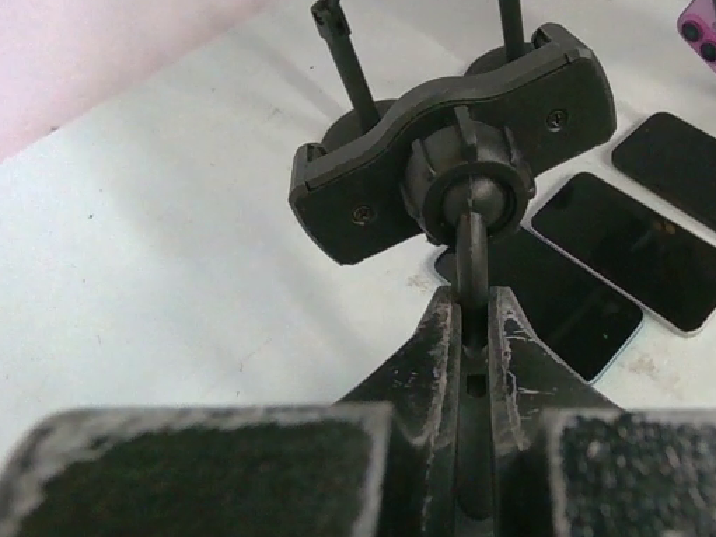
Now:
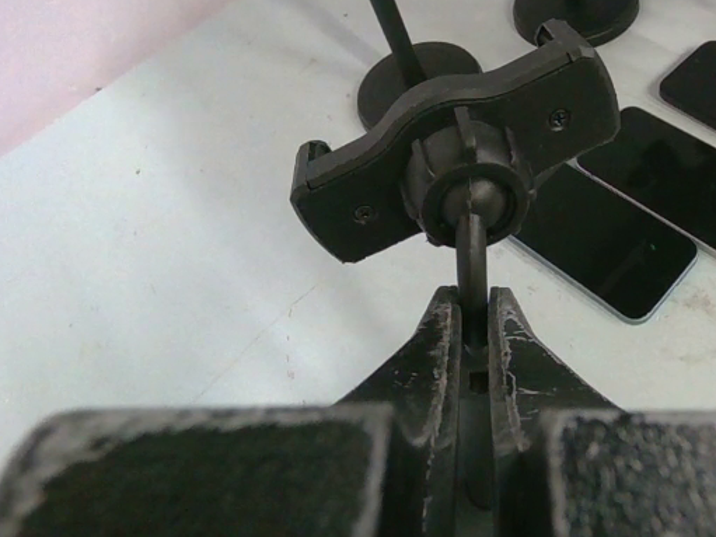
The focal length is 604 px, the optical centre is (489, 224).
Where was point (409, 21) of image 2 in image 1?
[370, 82]
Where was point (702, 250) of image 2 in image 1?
[648, 315]
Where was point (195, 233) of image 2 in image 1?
[147, 281]
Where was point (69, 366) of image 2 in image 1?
[2, 419]
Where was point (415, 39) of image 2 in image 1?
[377, 97]
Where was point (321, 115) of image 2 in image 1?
[282, 166]
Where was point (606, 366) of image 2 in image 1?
hidden
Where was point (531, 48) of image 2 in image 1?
hidden
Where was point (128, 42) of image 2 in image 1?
[89, 83]
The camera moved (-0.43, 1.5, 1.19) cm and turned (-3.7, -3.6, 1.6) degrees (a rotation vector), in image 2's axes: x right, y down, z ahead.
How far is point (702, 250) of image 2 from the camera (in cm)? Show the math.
In image 1: (648, 315)
Lens distortion: small
Corrected for the turn = (648, 315) rotated by (3.7, 3.6, -1.6) degrees = (690, 272)
Disparity in y = 272 - 250 = 22 px
Pixels from centre = 272 - 224 = 48 px
Depth = (focal length × move down - pixels from centre × move ahead) / disparity = (604 × 1.5 - 48 × 1.19) / 22 = (906 - 57.12) / 22 = 848.88 / 22 = 38.6 cm
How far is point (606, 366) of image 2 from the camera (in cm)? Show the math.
In image 1: hidden, so can't triangulate
Depth ≈ 36.5 cm
